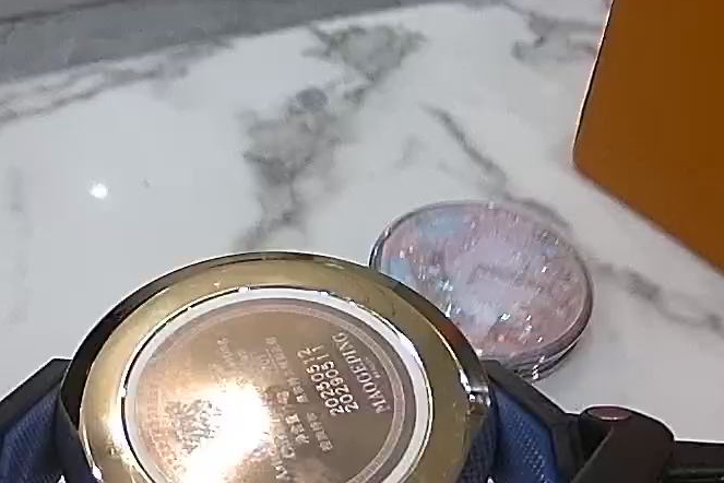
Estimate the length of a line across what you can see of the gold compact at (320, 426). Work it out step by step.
True span ≈ 6.4 cm
Endpoints: (61, 426), (493, 426)
Span in the image = 493 − 61 = 432 px
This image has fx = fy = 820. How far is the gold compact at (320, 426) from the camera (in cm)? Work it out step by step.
Distance = focal length × true span ÷ span in the image = 820 × 6.4 ÷ 432 = 12.1 cm
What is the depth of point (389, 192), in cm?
29.1
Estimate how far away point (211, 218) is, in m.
0.278
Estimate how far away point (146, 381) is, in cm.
12.0
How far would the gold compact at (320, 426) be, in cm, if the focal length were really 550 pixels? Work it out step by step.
Distance = focal length × true span ÷ span in the image = 550 × 6.4 ÷ 432 = 8.1 cm
